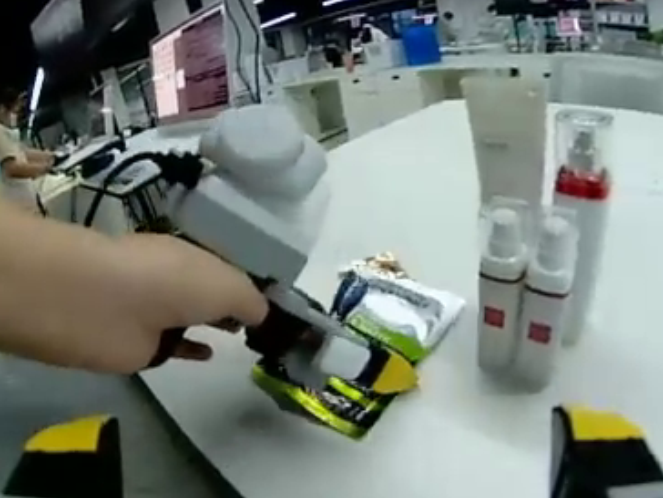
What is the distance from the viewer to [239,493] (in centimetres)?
20.4

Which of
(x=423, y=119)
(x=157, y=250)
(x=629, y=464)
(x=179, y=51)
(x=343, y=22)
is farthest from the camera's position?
(x=343, y=22)

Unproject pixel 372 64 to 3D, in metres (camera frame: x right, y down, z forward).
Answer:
(0.334, -1.509, 2.867)

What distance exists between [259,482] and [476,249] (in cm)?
30.7

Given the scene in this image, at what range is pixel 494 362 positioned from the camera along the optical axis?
23.7 centimetres

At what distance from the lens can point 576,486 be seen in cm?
6.1

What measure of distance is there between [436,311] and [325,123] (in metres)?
4.01

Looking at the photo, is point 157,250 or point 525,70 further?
point 525,70

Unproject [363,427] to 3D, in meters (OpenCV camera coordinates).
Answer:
(0.021, 0.116, 0.229)

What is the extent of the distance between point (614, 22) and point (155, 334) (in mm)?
6593

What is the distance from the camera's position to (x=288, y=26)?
515.6 centimetres

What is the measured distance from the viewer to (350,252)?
43.8 cm

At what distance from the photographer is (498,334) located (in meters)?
0.23

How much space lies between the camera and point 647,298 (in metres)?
0.25

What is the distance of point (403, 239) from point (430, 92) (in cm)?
256.0

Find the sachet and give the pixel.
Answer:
(392, 309)

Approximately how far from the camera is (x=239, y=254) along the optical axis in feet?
0.56

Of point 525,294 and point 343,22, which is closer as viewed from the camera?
point 525,294
